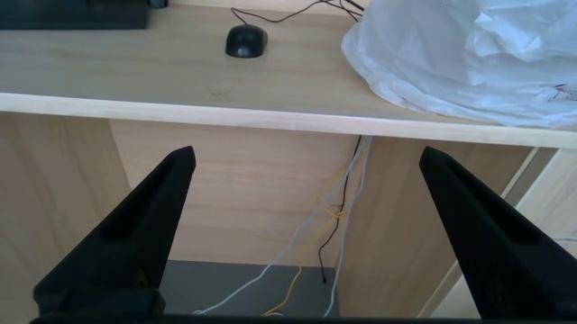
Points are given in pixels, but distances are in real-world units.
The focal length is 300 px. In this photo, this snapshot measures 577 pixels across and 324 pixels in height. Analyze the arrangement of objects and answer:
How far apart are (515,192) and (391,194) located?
318 mm

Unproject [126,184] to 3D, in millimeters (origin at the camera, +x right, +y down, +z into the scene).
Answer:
(-494, 52, 908)

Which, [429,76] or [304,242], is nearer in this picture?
[429,76]

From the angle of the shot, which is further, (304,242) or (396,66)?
(304,242)

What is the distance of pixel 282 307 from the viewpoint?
1044mm

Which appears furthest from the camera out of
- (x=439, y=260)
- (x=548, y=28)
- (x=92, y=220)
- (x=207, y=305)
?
(x=207, y=305)

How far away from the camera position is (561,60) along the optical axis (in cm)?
23.1

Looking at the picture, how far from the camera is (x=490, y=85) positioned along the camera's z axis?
0.240m

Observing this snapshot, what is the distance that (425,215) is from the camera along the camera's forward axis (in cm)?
51.2

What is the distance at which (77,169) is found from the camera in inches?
27.00

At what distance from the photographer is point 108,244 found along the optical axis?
77 mm

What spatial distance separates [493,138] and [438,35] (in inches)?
4.80

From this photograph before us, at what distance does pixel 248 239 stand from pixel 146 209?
1.026m

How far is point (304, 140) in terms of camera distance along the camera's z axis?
32.03 inches

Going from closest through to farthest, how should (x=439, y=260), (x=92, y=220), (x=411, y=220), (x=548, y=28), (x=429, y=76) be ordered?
(x=548, y=28), (x=429, y=76), (x=439, y=260), (x=411, y=220), (x=92, y=220)

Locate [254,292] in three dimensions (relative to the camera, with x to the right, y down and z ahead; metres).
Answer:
(-0.113, 0.455, 1.073)

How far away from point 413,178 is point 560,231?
0.726 feet

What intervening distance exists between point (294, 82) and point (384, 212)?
18.41 inches

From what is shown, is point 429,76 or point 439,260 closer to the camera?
point 429,76

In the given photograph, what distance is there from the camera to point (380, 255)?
70.4 cm

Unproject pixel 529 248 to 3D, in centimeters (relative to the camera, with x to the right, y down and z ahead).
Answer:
(6.5, 2.1, 7.7)

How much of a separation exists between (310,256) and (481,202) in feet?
3.467

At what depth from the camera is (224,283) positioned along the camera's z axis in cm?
109.2
